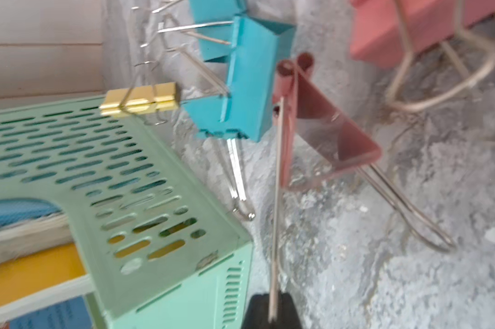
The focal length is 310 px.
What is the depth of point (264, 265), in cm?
19.9
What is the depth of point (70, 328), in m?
0.24
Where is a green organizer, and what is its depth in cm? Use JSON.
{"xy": [163, 245], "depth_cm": 19.1}
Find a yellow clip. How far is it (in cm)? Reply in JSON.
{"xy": [150, 99], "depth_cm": 22.0}
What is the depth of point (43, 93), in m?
0.43
